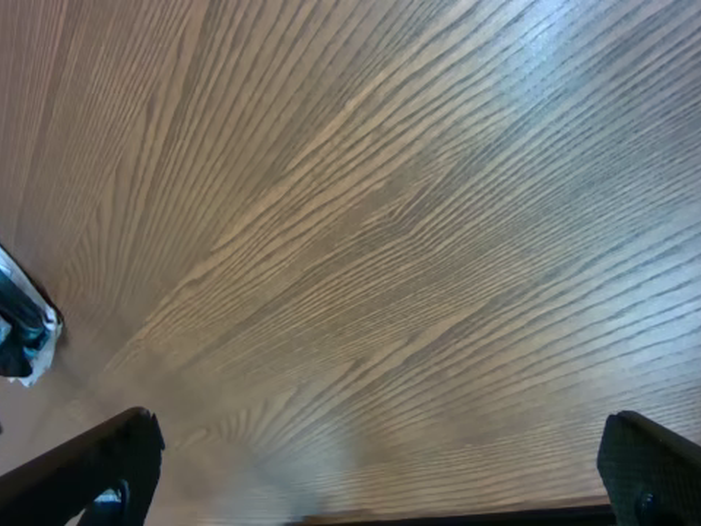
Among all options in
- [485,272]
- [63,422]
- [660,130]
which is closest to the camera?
[660,130]

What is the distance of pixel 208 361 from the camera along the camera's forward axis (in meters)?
0.581

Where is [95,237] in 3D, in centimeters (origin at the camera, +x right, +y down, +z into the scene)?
(-29.1, -2.9, 56.0)

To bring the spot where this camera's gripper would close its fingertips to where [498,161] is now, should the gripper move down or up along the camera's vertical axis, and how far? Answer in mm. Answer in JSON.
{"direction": "up", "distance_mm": 94}

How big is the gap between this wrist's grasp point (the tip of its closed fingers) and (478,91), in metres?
0.218

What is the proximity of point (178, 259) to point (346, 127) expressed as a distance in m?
0.266

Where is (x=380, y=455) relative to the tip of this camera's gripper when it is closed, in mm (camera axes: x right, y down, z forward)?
(27, 168, 403)

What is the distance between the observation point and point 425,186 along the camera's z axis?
30.6cm

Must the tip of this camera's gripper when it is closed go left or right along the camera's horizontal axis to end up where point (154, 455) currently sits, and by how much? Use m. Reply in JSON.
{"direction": "left", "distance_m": 0.045}

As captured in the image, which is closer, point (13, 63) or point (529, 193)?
point (529, 193)

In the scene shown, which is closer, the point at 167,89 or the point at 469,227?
the point at 469,227

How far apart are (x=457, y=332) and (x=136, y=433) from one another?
29.5cm

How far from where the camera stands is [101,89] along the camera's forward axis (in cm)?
42.1

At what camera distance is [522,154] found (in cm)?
26.3

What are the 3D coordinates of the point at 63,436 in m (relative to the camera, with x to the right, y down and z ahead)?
(-0.588, 0.356, 1.006)

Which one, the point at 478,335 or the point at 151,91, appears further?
the point at 151,91

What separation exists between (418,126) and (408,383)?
0.230 m

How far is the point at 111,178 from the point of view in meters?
0.484

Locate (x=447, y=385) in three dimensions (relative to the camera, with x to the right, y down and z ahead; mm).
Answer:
(82, 102, 392)

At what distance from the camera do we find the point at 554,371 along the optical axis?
32.9 centimetres

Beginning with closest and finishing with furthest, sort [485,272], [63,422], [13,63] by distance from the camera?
[485,272] → [13,63] → [63,422]

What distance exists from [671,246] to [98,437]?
27.5 cm

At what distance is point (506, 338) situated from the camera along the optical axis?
13.21 inches

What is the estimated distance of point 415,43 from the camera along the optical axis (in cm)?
26.2

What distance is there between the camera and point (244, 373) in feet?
1.807

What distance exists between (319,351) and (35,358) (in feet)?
1.744

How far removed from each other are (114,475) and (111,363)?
741 mm
